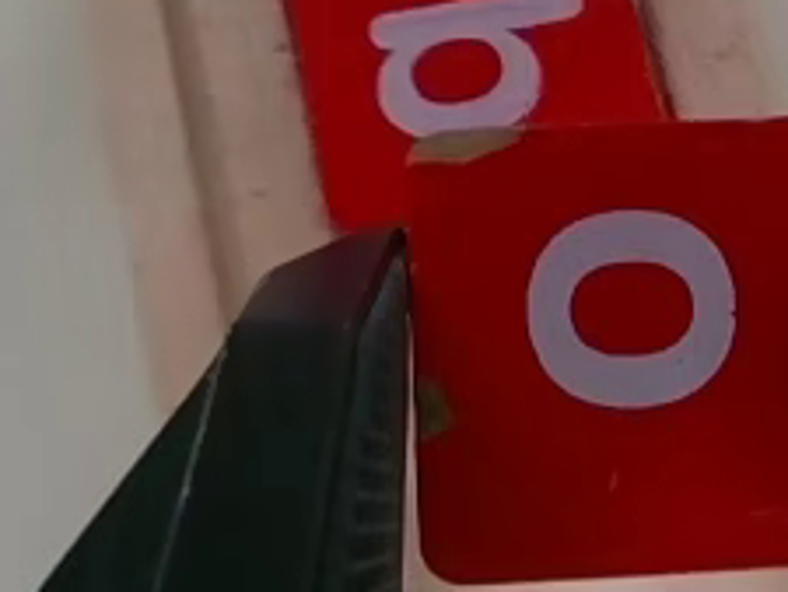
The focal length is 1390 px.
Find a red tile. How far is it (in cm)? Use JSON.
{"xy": [632, 292], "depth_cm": 9.5}
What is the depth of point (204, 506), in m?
0.067
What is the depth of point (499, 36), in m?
0.117
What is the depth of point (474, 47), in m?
0.117
